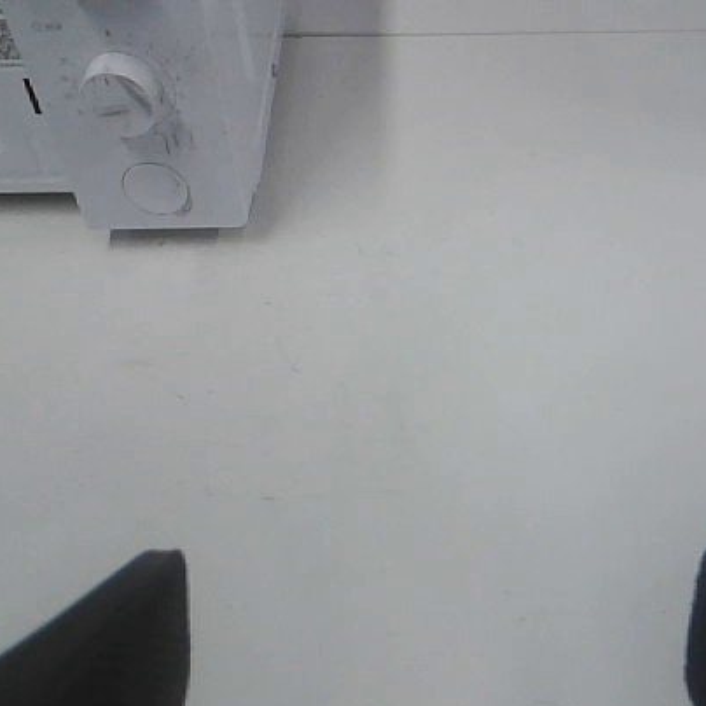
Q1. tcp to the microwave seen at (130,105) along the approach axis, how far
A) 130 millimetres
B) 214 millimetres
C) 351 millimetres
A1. C

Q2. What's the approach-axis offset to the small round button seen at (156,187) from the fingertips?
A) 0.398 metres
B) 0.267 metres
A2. A

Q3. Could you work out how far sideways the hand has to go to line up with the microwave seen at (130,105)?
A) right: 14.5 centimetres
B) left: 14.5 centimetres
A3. B

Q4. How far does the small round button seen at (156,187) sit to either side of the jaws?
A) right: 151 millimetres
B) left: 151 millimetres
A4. B

